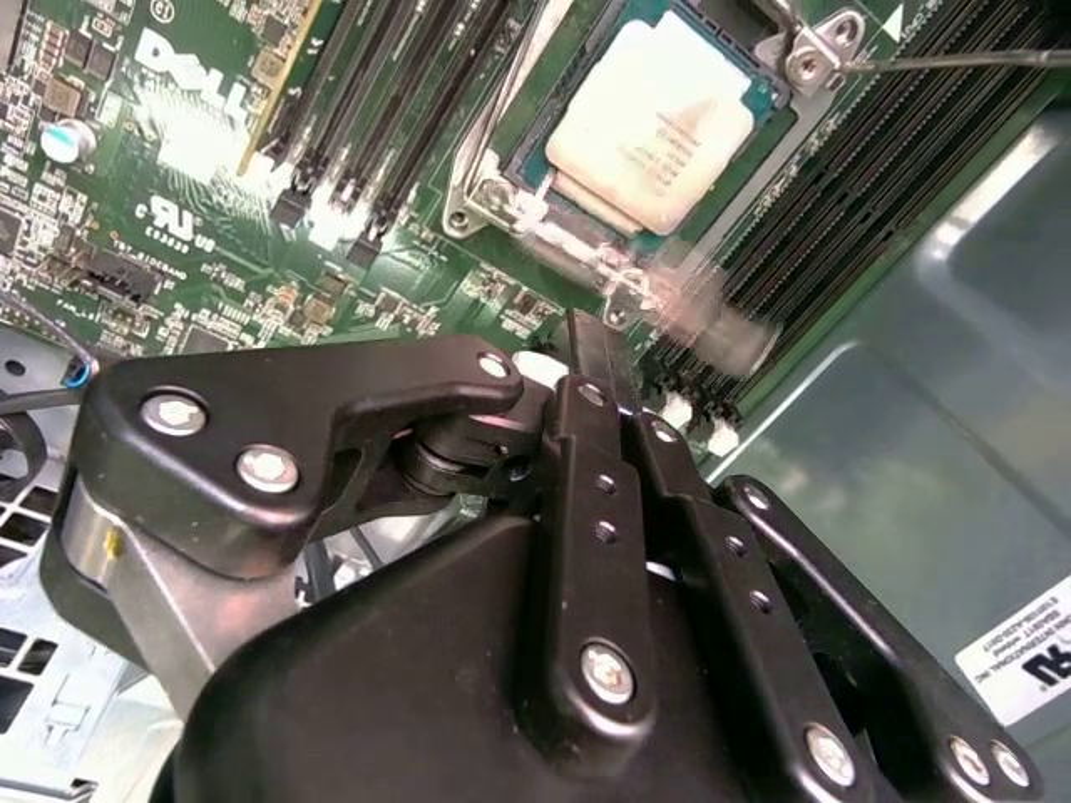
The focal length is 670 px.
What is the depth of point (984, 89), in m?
0.174
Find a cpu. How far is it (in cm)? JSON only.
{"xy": [666, 122], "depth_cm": 16.5}
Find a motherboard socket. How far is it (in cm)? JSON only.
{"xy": [501, 209], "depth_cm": 17.7}
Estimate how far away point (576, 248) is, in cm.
18.5
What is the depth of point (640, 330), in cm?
20.7
